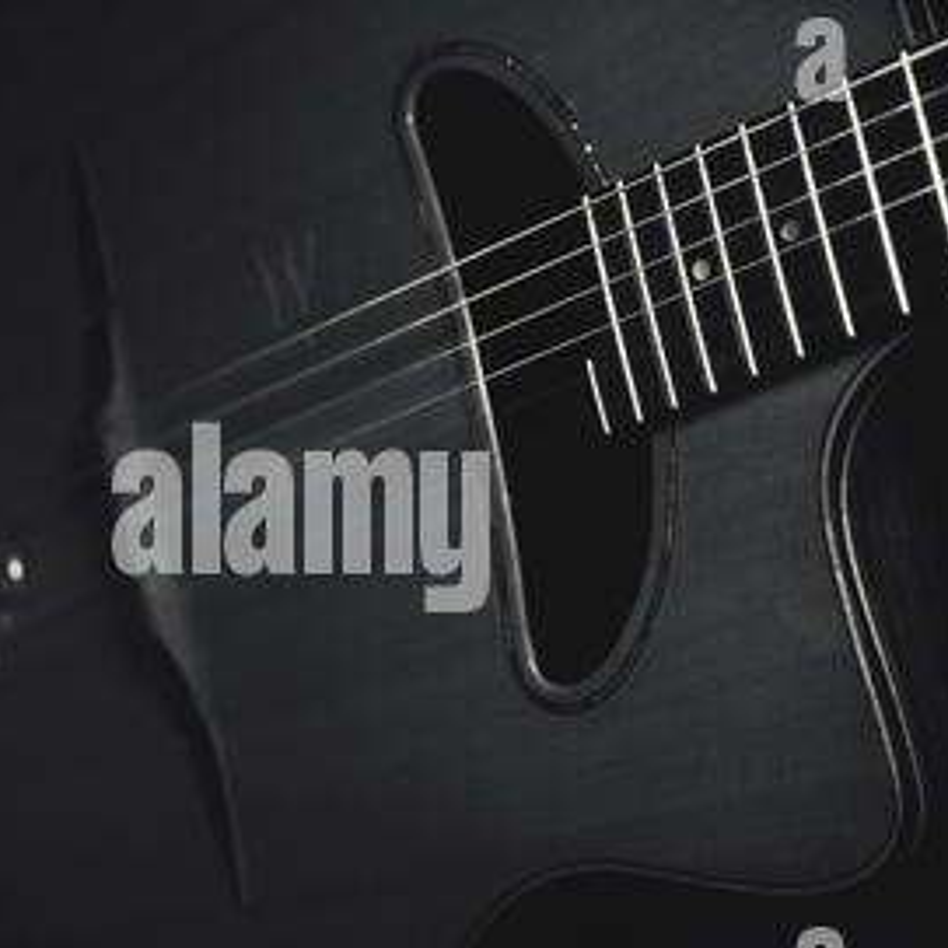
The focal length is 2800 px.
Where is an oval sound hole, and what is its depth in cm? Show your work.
Position in the image: (540, 393)
Edges: (477, 71), (603, 673)
Size in the image = √((603 - 477)² + (673 - 71)²) = 615 px
True size ≈ 14.5 cm
Depth = focal length × true size / size in the image = 2800 × 14.5 / 615 = 66.0 cm
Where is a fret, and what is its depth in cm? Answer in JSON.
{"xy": [935, 176], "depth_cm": 58.1}
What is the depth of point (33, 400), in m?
0.771
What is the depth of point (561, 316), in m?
0.653
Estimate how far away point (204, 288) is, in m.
0.732
